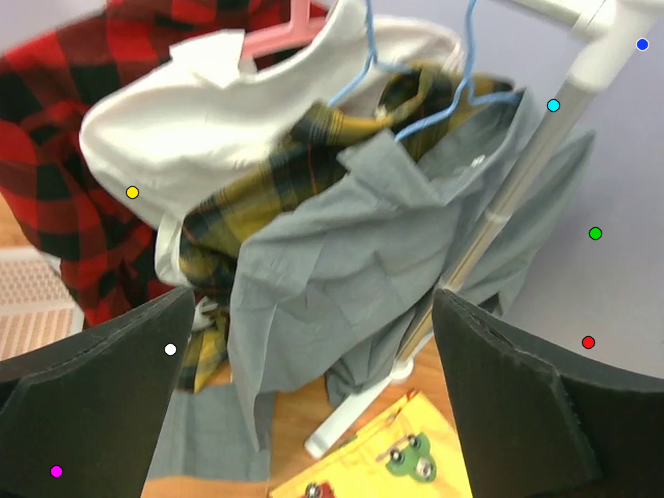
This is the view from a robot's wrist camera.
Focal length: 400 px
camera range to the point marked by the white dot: 13.0 centimeters
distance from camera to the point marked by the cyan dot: 26.9 centimeters
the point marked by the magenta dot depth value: 7.7 centimeters
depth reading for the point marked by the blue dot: 48.4 centimeters
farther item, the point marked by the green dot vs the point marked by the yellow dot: the point marked by the green dot
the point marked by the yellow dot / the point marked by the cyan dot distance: 38.5 centimeters
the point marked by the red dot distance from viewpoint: 47.7 centimeters
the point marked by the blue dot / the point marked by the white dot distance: 62.3 centimeters
